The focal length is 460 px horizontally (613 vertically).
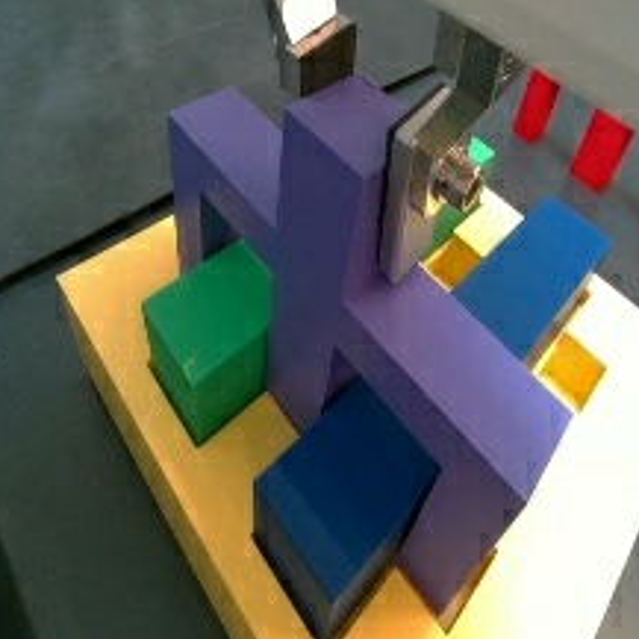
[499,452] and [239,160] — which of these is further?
[239,160]

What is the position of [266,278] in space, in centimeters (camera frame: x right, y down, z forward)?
(-2.2, -1.3, 19.0)

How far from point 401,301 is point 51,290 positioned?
0.776 ft

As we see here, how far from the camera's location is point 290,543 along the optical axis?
13.8cm

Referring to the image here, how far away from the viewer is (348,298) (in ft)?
0.449

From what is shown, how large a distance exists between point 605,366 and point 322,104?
0.590 ft

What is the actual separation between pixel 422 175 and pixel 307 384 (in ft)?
0.262

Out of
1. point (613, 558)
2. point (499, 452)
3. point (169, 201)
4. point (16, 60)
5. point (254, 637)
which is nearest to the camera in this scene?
point (499, 452)

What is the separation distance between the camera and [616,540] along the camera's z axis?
0.576 ft

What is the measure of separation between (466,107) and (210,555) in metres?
0.132

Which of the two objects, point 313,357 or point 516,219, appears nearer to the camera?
point 313,357

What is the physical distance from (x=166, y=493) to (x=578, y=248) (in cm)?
20.8

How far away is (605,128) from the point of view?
0.382 meters

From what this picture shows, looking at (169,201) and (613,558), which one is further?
(169,201)

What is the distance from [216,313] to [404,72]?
14.32 inches

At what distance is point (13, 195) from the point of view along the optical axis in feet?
0.903

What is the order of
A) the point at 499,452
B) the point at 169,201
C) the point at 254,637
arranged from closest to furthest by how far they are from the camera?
the point at 499,452 < the point at 254,637 < the point at 169,201

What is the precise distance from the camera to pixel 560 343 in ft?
0.770

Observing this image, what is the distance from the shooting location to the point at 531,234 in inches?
8.90

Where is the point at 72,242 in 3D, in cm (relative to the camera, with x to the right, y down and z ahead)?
(-15.7, -3.7, 29.4)

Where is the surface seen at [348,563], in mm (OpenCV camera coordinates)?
(9, 53, 134)

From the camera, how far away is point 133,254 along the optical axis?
0.229 metres

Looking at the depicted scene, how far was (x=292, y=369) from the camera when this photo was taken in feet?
0.568
